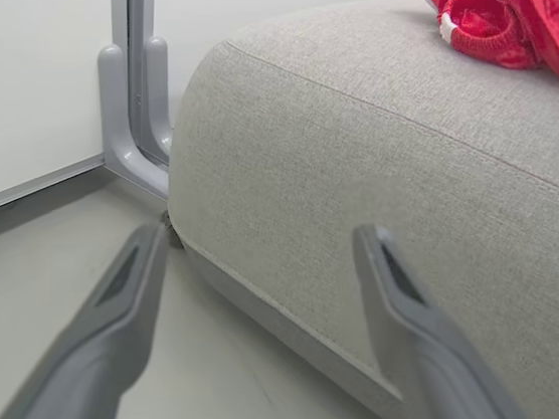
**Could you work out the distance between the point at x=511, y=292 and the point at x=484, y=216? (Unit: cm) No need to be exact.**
5 centimetres

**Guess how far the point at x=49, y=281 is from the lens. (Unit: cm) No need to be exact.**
62 centimetres

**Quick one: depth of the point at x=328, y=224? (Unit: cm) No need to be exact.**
39 centimetres

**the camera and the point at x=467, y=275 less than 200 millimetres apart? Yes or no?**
no

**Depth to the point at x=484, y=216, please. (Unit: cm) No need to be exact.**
32 centimetres

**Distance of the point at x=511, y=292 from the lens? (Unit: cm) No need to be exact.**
32 centimetres

